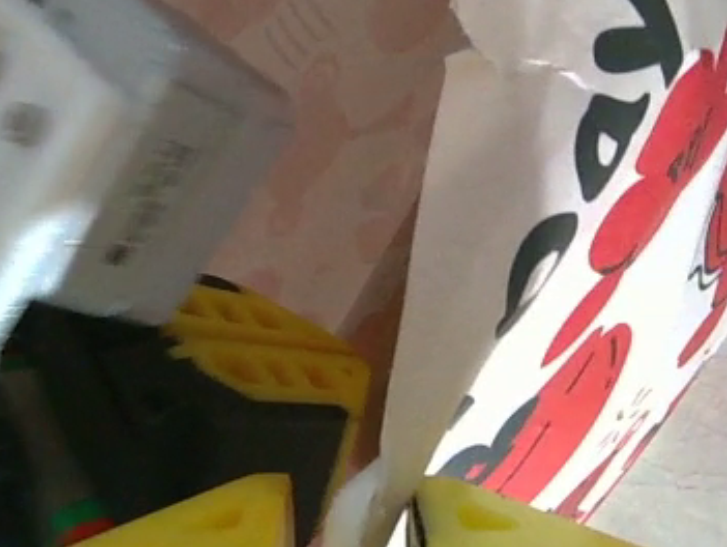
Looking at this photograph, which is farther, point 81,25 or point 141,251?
point 141,251

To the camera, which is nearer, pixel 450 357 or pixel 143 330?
pixel 450 357

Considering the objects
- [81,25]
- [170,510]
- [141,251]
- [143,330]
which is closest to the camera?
[170,510]

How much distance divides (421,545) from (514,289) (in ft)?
0.093

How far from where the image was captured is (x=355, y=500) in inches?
3.69

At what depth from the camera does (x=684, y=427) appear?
313mm

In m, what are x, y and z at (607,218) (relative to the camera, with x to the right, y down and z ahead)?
(0.032, -0.007, 0.109)

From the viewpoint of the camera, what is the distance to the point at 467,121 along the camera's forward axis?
8.1cm

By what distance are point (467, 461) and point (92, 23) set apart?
0.079 m

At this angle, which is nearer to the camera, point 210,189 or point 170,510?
point 170,510

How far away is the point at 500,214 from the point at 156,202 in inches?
2.34

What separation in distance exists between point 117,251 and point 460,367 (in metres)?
0.061

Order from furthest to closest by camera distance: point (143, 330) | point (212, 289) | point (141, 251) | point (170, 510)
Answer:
point (212, 289)
point (143, 330)
point (141, 251)
point (170, 510)

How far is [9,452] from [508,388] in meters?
0.078

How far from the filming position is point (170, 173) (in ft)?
0.396

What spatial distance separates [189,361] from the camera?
154mm

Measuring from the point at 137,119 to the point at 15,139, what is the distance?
0.64 inches

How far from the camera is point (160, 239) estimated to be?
0.424 feet

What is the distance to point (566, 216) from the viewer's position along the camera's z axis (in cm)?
9.4

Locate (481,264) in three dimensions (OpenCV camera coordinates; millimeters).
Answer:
(12, -1, 87)

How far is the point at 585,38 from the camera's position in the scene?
85mm

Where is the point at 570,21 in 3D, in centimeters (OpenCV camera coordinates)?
(2.1, -2.6, 8.3)

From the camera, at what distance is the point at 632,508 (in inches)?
12.84
